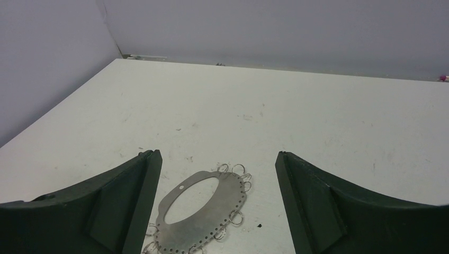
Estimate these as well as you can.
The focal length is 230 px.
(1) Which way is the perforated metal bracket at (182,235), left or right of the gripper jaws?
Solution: Left, I think.
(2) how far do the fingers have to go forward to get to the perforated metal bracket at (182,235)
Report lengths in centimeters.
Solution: 1.6 cm from the fingertips.
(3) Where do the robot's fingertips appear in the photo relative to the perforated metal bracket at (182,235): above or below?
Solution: The robot's fingertips appear above the perforated metal bracket at (182,235) in the photo.
